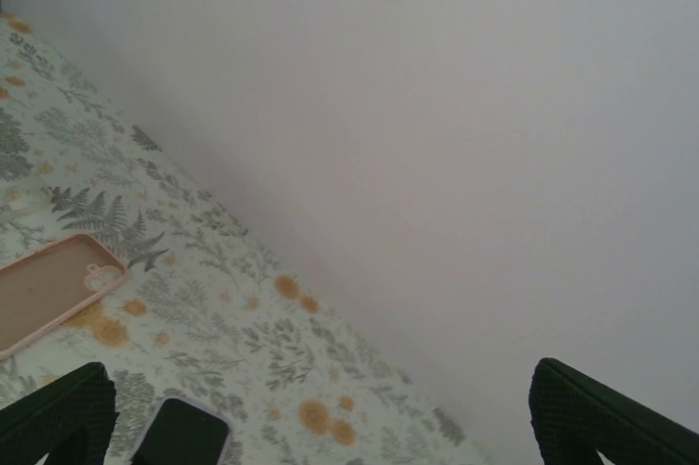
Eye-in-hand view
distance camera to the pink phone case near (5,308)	37cm
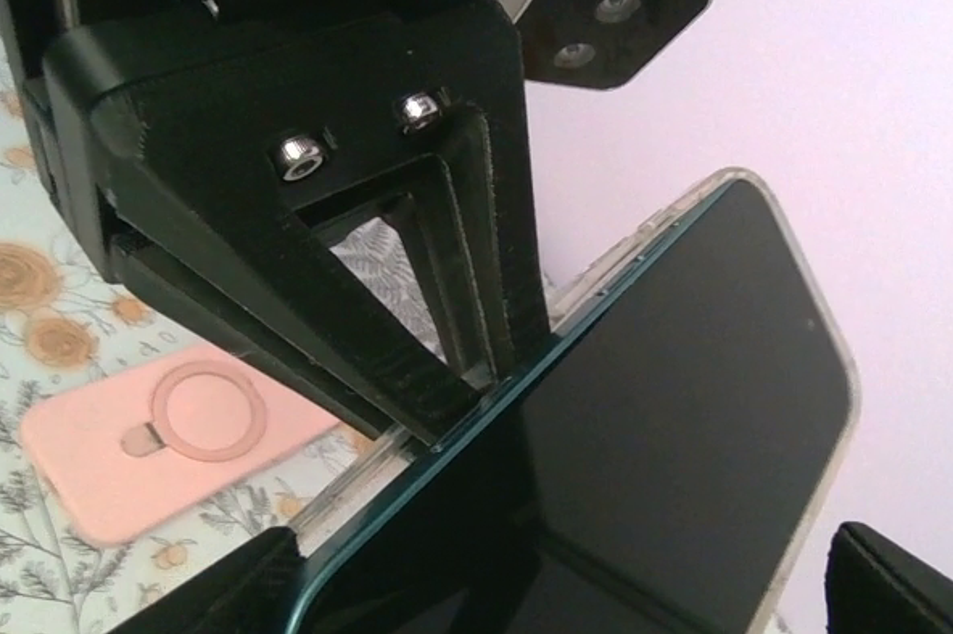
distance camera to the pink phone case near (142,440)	33cm
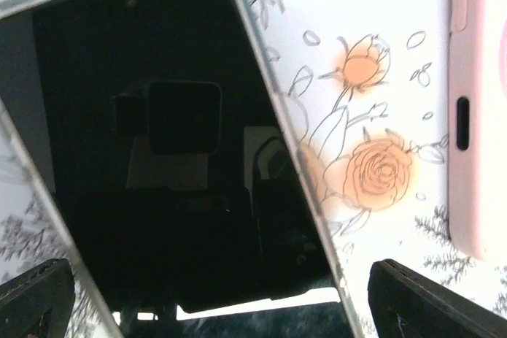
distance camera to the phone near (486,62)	10cm
